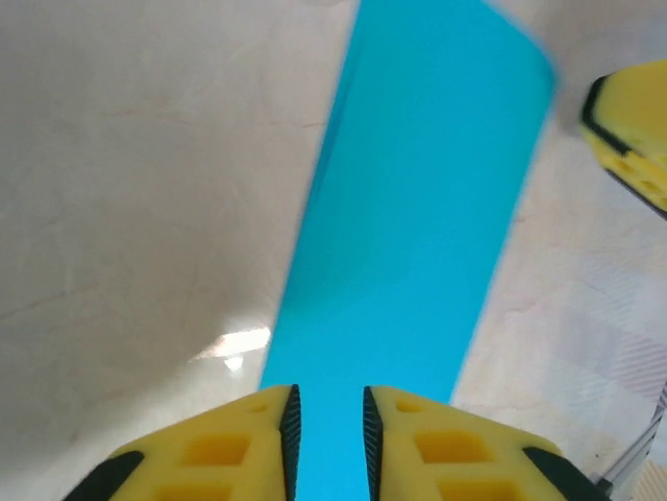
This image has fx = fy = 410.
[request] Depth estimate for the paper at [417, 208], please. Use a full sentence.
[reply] The distance from the camera to the paper at [417, 208] is 0.134 meters.
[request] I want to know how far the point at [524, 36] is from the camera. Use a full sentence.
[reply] From the lens, the point at [524, 36] is about 0.144 meters away.
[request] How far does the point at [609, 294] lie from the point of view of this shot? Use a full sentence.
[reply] From the viewpoint of this photo, the point at [609, 294] is 0.281 meters away.
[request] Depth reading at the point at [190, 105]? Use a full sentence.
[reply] The point at [190, 105] has a depth from the camera of 0.083 meters.
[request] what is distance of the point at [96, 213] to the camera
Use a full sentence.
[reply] The photo places the point at [96, 213] at a depth of 0.078 meters.
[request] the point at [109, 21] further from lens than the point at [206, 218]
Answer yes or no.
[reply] No.
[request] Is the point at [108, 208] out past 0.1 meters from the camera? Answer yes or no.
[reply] No.
